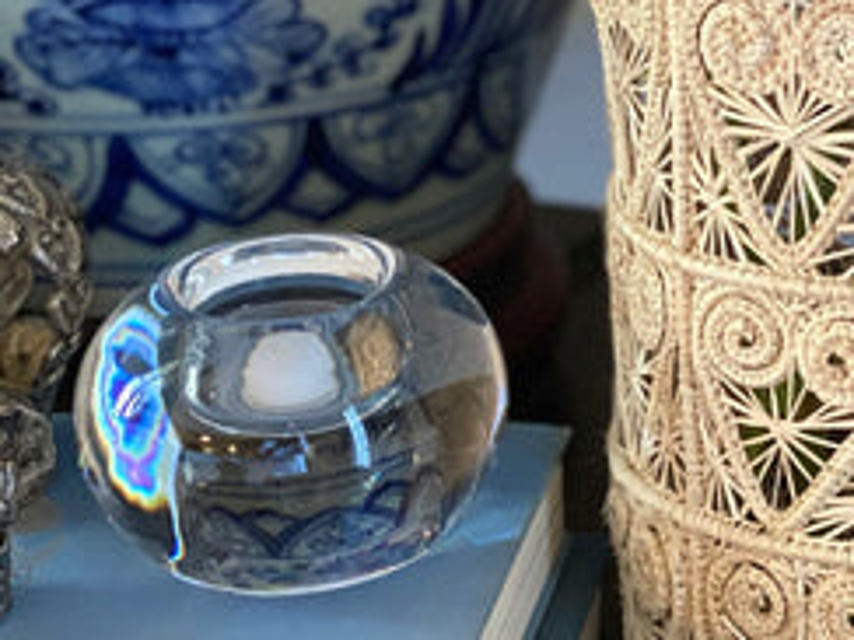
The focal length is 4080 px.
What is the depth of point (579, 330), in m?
1.30
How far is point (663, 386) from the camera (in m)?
0.98
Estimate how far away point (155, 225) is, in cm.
120.2
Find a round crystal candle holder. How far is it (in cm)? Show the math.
Position in the image: (292, 410)
Endpoints: (78, 449), (502, 372)
Apparent size = √((502 − 78)² + (449 − 372)²) = 431 px
Actual size ≈ 10.3 cm
Depth = focal length × actual size ÷ apparent size = 4080 × 10.3 ÷ 431 = 97.5 cm
